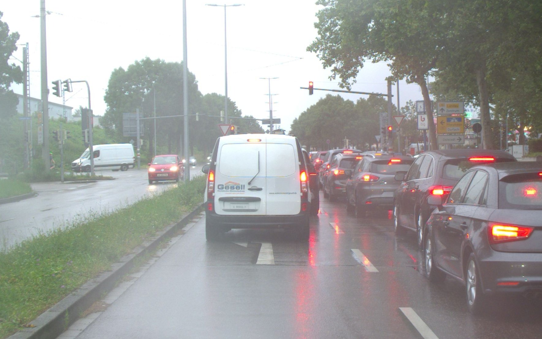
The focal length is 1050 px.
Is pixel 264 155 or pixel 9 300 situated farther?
pixel 264 155

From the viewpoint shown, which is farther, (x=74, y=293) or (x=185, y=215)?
(x=185, y=215)

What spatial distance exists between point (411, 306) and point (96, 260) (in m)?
4.09

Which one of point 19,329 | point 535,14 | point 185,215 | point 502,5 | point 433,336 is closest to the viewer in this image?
point 19,329

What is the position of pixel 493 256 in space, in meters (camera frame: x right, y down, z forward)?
(1.99, 0.77, 9.37)

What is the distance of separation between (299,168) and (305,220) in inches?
32.7

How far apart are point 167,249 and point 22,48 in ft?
103

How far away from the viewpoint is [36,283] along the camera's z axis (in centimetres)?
1033

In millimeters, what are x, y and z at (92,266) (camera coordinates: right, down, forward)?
(-2050, 1112, 12058)

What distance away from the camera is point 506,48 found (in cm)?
4019

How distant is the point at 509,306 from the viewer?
9174mm

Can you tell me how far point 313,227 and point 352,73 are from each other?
46.9 m

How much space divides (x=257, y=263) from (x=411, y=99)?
52.2 metres

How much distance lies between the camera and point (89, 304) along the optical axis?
380 inches

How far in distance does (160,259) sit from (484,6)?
71.6 feet

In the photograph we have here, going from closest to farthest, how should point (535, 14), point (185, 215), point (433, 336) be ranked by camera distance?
point (433, 336) < point (185, 215) < point (535, 14)

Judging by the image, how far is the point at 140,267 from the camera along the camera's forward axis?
42.9ft

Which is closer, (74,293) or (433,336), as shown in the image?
(433,336)

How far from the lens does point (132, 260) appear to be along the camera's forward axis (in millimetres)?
13203

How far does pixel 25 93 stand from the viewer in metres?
43.1

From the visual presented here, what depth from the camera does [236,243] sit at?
17.0 meters

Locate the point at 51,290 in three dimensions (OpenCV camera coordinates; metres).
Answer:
(-2.00, 1.09, 9.53)

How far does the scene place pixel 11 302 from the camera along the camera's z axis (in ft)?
28.3
